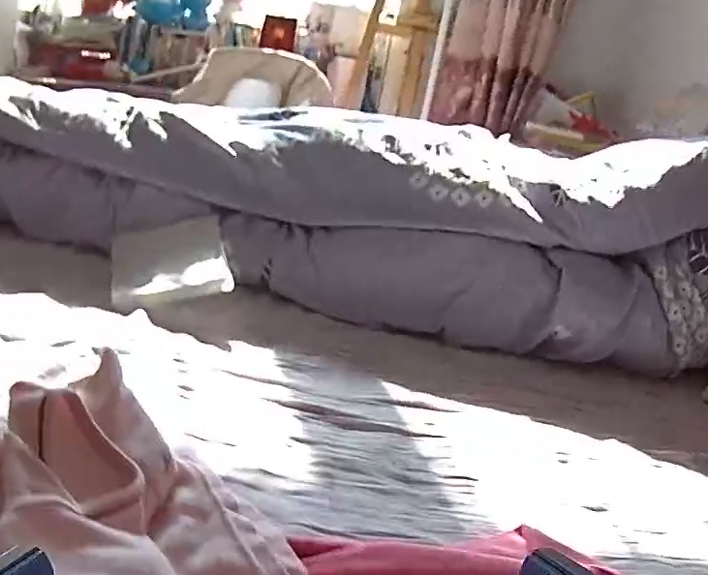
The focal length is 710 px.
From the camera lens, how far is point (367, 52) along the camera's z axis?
90.27 inches

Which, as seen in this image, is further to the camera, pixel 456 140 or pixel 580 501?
pixel 456 140

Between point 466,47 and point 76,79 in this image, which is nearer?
point 466,47

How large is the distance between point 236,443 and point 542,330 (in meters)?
0.454

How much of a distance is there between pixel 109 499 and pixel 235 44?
9.198 feet

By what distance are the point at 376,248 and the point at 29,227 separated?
0.463 m

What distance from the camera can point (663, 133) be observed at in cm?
173.8

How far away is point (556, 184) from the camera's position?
94.5 centimetres

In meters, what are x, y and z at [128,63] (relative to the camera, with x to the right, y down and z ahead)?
(-0.890, -0.931, 2.759)

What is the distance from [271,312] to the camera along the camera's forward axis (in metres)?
0.853

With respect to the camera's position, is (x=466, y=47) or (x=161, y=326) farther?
(x=466, y=47)

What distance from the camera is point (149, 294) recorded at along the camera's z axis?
2.505 feet

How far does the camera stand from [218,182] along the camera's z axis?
3.030ft

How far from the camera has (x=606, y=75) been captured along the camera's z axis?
7.451ft

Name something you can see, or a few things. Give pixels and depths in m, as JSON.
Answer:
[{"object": "rolled grey quilt", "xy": [368, 199], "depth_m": 0.922}, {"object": "bed", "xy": [466, 431], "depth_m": 0.666}]

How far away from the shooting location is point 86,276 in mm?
826

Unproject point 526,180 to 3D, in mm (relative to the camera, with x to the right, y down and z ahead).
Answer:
(231, -146, 950)

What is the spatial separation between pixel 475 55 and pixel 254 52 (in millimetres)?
740
